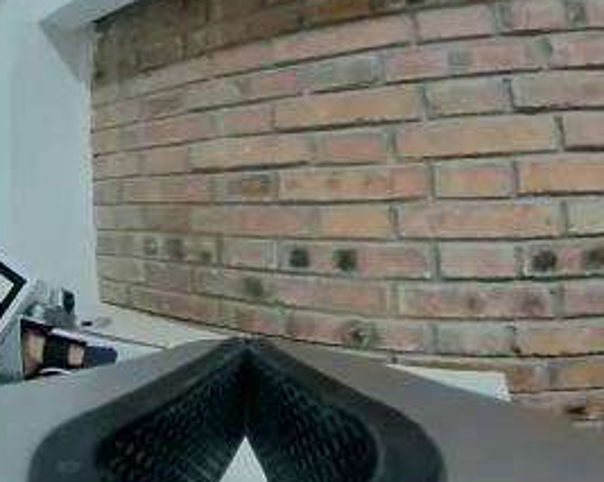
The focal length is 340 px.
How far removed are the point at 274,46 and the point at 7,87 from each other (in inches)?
22.16

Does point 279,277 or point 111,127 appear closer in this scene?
point 279,277

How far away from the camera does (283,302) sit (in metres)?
0.591

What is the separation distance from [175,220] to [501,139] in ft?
1.895

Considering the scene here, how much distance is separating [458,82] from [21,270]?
565mm

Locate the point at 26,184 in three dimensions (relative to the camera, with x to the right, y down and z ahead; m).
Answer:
(-0.570, -0.099, 0.566)

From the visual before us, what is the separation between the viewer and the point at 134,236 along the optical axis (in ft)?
2.236

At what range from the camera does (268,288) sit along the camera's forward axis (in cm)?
59.6

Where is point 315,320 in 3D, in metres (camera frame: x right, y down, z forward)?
(0.024, 0.133, 0.578)

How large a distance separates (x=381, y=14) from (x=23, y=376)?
621 mm

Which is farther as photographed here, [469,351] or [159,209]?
[159,209]

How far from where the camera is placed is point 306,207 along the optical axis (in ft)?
1.810

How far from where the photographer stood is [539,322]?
0.466 metres

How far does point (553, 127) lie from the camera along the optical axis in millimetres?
417

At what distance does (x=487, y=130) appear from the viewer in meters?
0.447

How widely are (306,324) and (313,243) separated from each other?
0.142m

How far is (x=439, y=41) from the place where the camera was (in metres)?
0.442

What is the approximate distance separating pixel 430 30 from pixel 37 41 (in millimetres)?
796

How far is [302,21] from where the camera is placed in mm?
498

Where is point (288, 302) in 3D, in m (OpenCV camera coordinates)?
(-0.022, 0.105, 0.588)
